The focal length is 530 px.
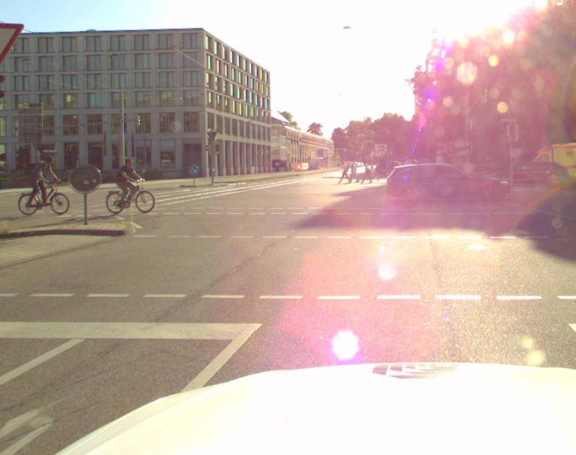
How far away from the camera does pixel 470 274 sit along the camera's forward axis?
7.23 m

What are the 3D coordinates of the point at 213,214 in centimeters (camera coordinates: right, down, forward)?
(-209, -45, 1739)

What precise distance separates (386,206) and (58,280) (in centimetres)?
1217

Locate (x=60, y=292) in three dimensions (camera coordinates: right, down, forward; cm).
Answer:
(-265, 73, 749)

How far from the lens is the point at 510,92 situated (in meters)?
39.7

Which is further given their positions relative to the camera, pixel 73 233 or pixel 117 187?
pixel 117 187

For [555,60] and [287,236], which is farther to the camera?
[555,60]

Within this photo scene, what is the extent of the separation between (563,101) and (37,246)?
3803 centimetres

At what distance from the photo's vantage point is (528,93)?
3839 centimetres

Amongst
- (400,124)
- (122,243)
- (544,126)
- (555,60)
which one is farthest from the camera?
(400,124)

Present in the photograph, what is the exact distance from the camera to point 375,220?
574 inches

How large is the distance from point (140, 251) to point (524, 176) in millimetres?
25450

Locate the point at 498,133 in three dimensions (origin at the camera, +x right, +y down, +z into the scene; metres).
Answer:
(17.26, -7.47, 40.76)

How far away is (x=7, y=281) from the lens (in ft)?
27.4

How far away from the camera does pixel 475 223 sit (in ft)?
43.2

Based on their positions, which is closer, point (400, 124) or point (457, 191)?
point (457, 191)

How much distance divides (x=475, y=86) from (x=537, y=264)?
122 ft

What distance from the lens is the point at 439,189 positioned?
19.6 meters

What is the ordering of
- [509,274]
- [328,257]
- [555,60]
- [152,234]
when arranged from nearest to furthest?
1. [509,274]
2. [328,257]
3. [152,234]
4. [555,60]

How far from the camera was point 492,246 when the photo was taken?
944cm

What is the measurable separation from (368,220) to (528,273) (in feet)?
24.8

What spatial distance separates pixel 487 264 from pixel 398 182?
12.4 meters

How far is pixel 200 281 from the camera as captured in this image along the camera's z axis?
7.73 m
